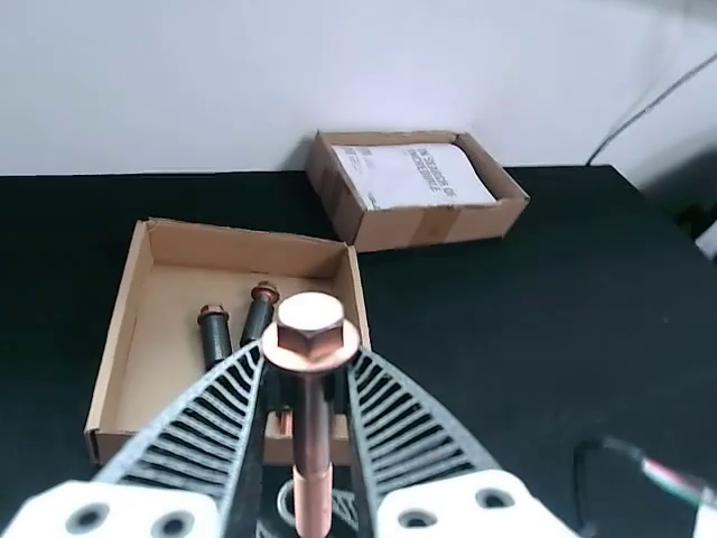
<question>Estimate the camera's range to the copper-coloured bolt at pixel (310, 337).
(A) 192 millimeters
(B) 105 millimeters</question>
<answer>(B)</answer>
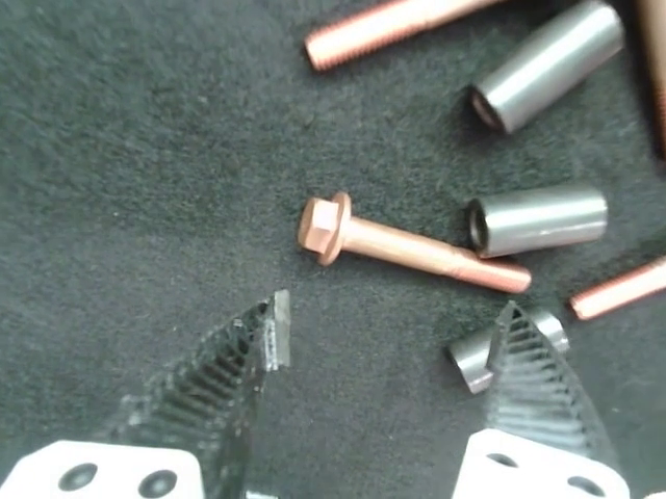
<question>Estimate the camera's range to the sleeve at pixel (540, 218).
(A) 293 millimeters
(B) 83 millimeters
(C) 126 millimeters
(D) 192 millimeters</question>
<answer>(C)</answer>
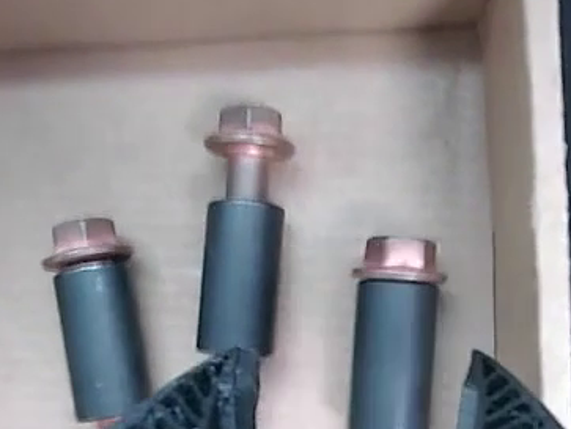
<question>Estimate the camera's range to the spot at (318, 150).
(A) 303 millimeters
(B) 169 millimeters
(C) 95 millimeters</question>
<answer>(B)</answer>
